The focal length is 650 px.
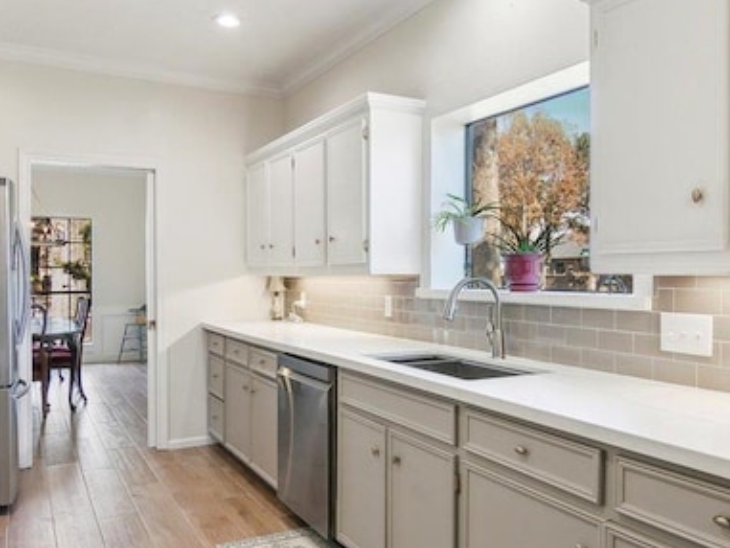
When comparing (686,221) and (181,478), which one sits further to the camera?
(181,478)

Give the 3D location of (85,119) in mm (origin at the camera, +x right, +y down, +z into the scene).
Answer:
(-1941, -1068, 4526)

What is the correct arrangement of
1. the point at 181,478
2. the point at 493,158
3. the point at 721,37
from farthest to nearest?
the point at 181,478, the point at 493,158, the point at 721,37

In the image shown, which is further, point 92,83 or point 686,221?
point 92,83

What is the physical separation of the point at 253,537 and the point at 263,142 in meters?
3.07

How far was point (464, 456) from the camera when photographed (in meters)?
2.10

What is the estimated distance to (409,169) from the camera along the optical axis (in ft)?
11.2

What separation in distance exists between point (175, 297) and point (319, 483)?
2.29 m

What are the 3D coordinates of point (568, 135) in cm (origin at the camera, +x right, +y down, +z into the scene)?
(87, -59, 279)

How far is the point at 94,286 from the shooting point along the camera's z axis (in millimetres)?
9309

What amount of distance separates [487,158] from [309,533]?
2.08 metres

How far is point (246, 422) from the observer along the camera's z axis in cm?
405

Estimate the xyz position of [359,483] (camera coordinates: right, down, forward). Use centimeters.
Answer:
(-3, 89, 276)

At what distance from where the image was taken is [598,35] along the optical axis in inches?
80.9

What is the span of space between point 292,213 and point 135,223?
5995 millimetres

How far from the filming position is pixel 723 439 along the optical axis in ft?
4.68

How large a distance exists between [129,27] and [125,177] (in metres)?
5.86

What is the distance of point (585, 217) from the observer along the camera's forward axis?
270 cm

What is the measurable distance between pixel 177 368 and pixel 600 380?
344cm

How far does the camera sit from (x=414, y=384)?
2.31 metres

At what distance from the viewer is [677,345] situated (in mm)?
2120

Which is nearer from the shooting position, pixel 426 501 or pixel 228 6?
pixel 426 501

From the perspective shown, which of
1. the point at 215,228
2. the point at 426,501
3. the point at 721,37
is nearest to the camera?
the point at 721,37
